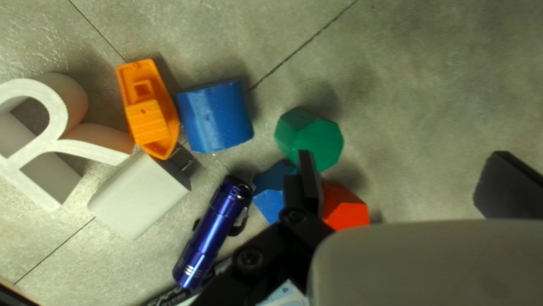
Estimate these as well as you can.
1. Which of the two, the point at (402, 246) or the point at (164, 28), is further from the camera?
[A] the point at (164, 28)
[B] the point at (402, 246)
A
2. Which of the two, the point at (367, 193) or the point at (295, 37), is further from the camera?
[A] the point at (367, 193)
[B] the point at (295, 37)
A
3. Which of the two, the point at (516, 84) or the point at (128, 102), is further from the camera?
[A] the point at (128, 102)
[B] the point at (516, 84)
B
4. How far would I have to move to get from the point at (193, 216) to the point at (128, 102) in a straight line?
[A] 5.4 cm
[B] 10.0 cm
B
